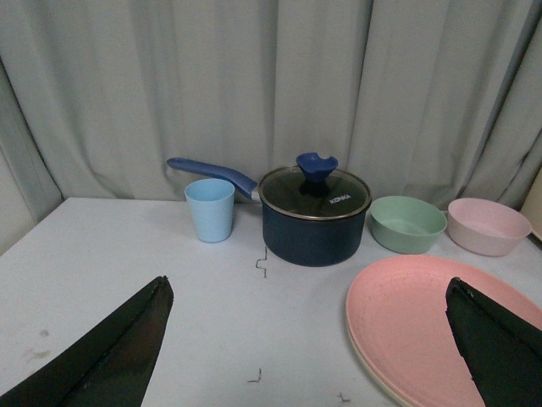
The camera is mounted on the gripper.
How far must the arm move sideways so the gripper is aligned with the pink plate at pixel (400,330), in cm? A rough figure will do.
14 cm to the right
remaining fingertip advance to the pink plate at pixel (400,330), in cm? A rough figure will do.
approximately 19 cm
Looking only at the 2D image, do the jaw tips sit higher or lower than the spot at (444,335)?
higher
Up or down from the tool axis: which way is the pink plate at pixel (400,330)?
down
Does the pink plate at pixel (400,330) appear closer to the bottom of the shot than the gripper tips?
yes
